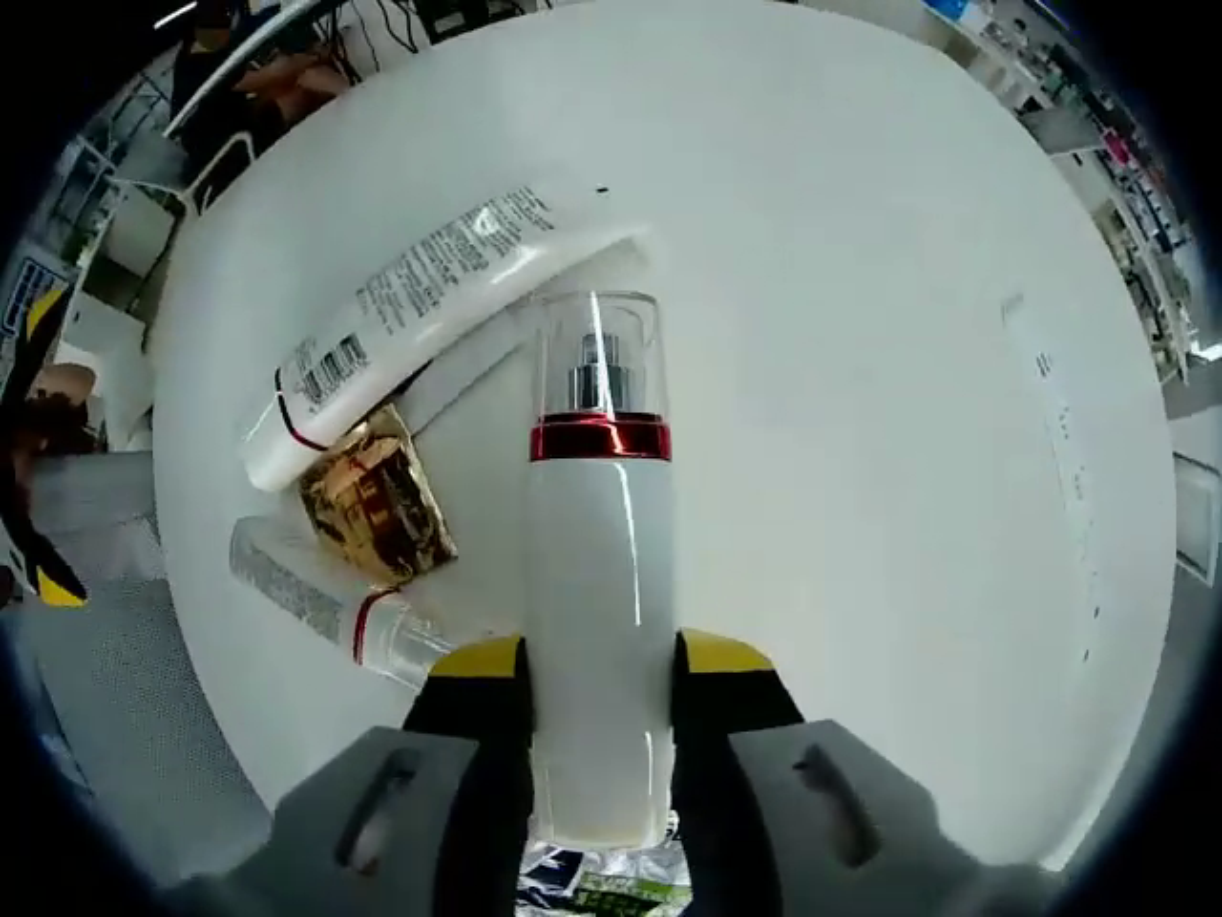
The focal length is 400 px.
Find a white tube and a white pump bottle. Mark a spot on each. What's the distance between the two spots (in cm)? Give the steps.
White tube: at (432, 287), depth ≈ 12.1 cm
White pump bottle: at (600, 574), depth ≈ 9.0 cm
Difference across the image ≈ 10.4 cm
Depth difference = 12.1 - 9.0 = 3.1 cm
Distance = sqrt(difference across the image^2 + depth difference^2) = sqrt(10.4^2 + 3.1^2) = 10.9 cm
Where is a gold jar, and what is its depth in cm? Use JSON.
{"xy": [377, 503], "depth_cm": 13.7}
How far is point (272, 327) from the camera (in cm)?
15.8
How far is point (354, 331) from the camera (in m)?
0.117
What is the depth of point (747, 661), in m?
0.084
